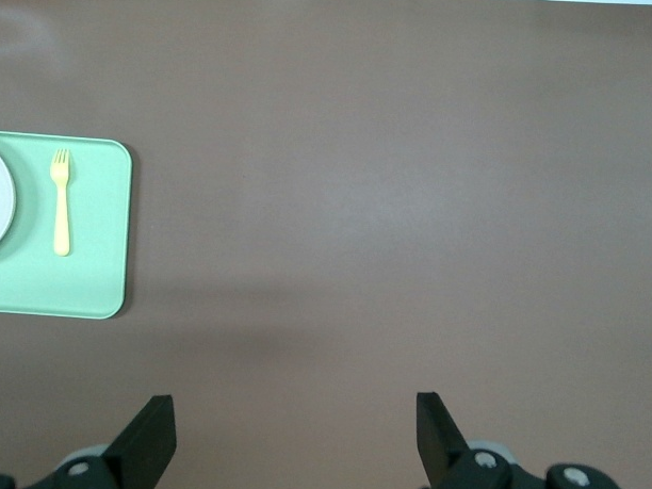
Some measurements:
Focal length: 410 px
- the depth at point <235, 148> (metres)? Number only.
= 0.614
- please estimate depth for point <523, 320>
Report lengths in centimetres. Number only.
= 62.4
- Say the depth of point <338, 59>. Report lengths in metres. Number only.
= 0.614
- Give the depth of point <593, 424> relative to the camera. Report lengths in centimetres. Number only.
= 62.9
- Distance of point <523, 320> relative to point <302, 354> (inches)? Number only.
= 13.4
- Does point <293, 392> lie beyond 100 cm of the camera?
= nope
